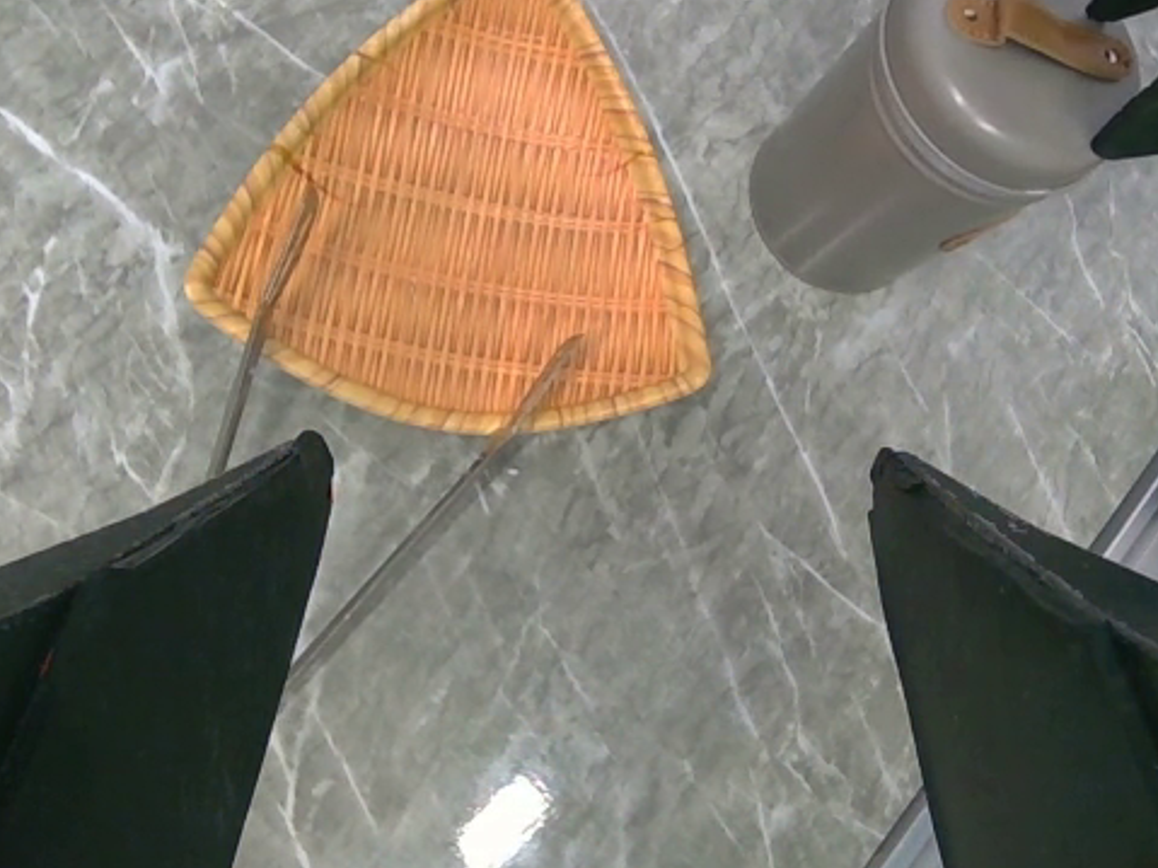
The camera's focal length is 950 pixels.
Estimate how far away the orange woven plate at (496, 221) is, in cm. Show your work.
Actual size ≈ 20.0 cm
Opposite edges: (272, 355), (647, 138)
Apparent size = √((647 - 272)² + (355 - 138)²) = 433 px
Depth = focal length × actual size / apparent size = 950 × 20.0 / 433 = 43.9 cm
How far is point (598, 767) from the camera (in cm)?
43.1
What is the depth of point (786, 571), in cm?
47.3
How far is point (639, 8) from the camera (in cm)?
51.8
